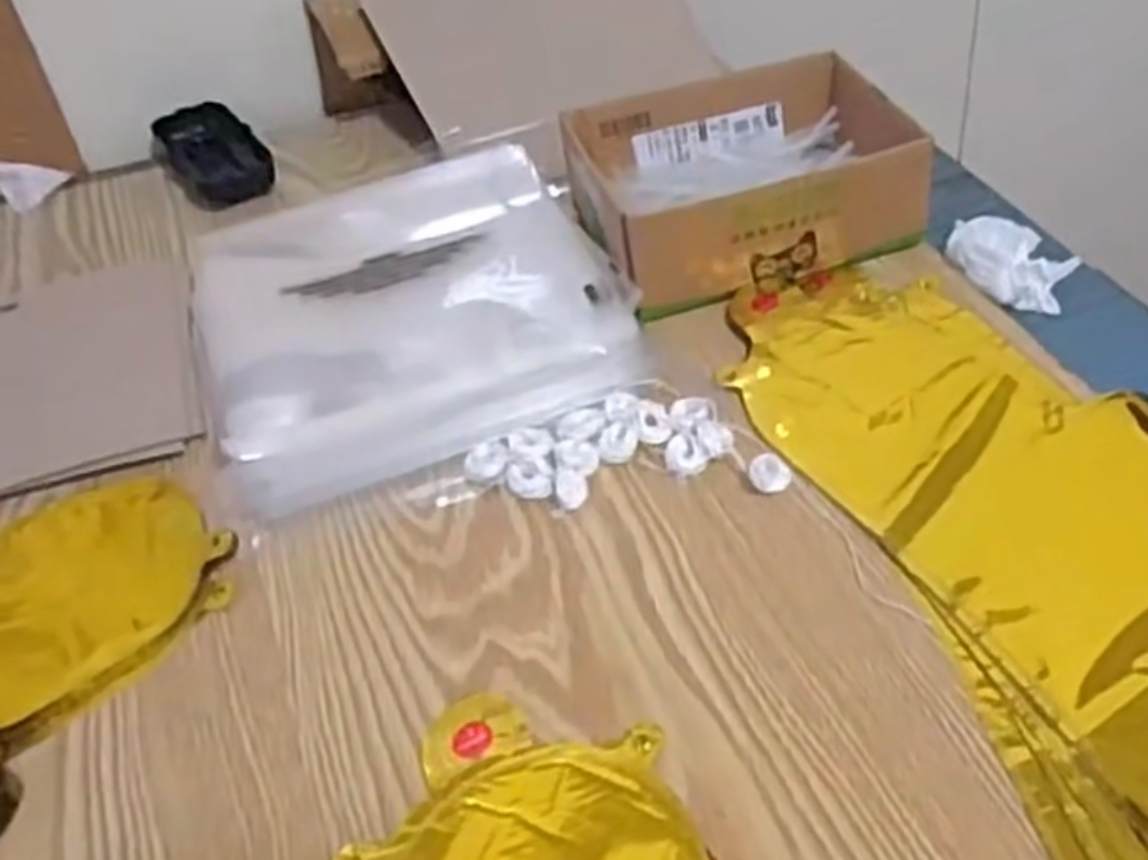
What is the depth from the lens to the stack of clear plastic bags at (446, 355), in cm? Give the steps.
Edge pixels: (212, 434), (634, 293)
Actual size across the line of sight ≈ 25.2 cm
Apparent size = sqrt((634 - 212)^2 + (434 - 293)^2) = 445 px
Focal length ≈ 1130 px
Depth = focal length * actual size / apparent size = 1130 * 25.2 / 445 = 64.0 cm
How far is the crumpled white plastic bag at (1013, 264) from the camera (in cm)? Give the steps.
Edge pixels: (955, 222), (1074, 272)
Actual size across the line of sight ≈ 7.4 cm
Apparent size = sqrt((1074 - 955)^2 + (272 - 222)^2) = 129 px
Depth = focal length * actual size / apparent size = 1130 * 7.4 / 129 = 64.8 cm
